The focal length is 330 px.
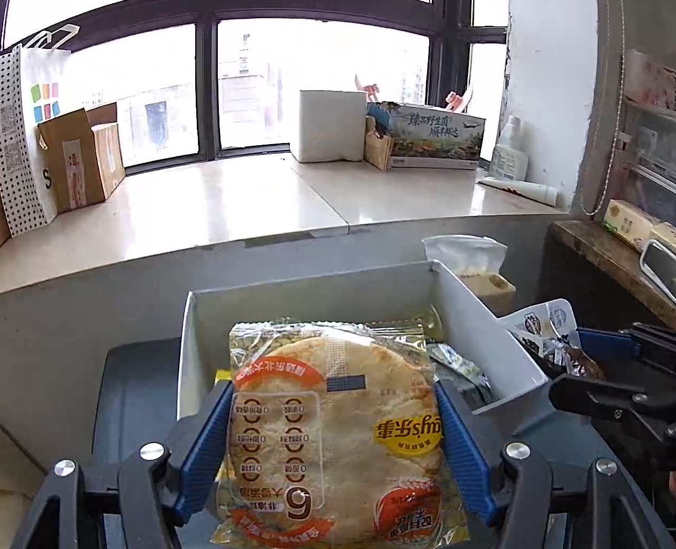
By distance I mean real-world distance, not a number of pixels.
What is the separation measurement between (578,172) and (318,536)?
2.619 ft

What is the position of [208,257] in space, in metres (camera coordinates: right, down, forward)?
(-0.163, -0.023, 0.395)

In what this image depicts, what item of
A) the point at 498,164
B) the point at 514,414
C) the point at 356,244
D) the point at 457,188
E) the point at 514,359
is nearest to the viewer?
the point at 514,414

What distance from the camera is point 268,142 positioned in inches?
35.46

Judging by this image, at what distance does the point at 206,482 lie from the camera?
0.234 feet

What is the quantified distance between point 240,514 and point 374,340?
76mm

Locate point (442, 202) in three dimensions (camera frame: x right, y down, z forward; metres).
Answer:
(0.186, -0.130, 0.563)

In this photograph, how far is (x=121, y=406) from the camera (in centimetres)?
31.6

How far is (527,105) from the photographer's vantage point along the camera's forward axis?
656 mm

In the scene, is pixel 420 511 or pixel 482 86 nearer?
pixel 420 511

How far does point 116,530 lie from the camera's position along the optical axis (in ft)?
0.607

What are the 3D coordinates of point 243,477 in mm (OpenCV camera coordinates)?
(-29, 62, 85)

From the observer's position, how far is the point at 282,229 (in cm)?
43.1

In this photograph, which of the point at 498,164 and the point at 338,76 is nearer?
the point at 498,164

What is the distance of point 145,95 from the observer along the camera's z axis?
69.2 centimetres

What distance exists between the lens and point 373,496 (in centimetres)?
8.2

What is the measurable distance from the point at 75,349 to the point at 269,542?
1.553ft

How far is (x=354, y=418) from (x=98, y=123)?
935mm

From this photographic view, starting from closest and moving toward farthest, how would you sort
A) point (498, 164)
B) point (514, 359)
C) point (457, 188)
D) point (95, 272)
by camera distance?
1. point (514, 359)
2. point (95, 272)
3. point (457, 188)
4. point (498, 164)

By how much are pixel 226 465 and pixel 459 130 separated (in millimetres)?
879

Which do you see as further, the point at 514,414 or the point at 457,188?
the point at 457,188

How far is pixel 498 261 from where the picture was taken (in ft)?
1.417

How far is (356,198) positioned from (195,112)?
22.33 inches
